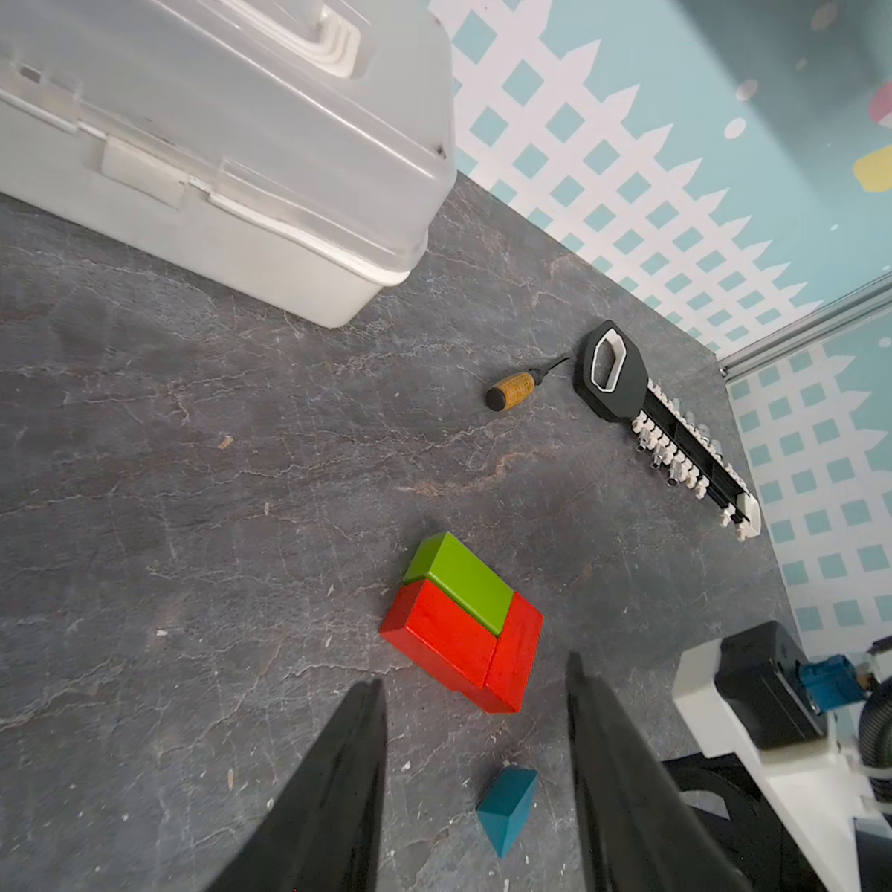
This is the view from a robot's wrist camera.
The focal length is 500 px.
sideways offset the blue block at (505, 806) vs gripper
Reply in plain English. Around 0.020 metres right.
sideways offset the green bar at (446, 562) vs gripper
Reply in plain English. Around 0.014 metres left.
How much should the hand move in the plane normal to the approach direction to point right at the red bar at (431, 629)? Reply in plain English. It's 0.021 metres left and 0.122 metres down in the gripper's frame.
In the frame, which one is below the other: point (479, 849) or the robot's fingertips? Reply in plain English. In the frame, point (479, 849) is below the robot's fingertips.
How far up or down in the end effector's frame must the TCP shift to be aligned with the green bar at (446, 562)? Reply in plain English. The gripper should go 0.106 metres down.
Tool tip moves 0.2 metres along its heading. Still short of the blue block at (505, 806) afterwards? No
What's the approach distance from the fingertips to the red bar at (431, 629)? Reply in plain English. Around 0.133 metres forward.
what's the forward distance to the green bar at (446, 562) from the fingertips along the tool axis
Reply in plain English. Roughly 0.165 metres ahead of the tips.
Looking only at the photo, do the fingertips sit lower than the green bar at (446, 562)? Yes.
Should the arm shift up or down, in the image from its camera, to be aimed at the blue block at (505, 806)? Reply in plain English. Down.
